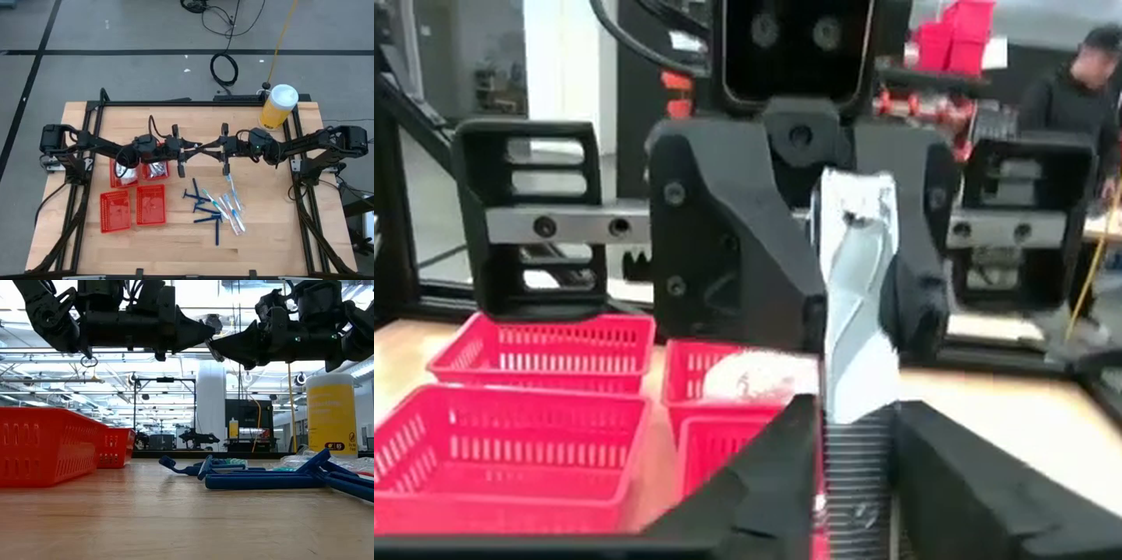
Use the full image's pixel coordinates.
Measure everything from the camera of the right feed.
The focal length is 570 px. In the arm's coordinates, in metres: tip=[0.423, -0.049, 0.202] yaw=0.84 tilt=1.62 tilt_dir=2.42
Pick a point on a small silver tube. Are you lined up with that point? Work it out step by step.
Small silver tube: at (852, 336)
Going straight down, the gripper lands at: (853, 416)
Offset right in the image ~ -0.002 m
Offset up in the image ~ -0.001 m
Image right, in the arm's axes = (cos(yaw), sin(yaw)) = (cos(0.84), sin(0.84)) = (0.667, 0.745)
Image up, in the arm's axes = (-sin(yaw), cos(yaw)) = (-0.745, 0.667)
Move = offset right * image right + offset up * image up = -0.002 * (0.667, 0.745) + (-0.001) * (-0.745, 0.667) = (-0.001, -0.002) m
Goal = tip + move = (0.423, -0.049) + (-0.001, -0.002) = (0.422, -0.051) m
Length of the move = sqrt((-0.001)**2 + (-0.002)**2) = 0.002 m
Lined up (within 0.02 m)? 0.002 < 0.02, so yes
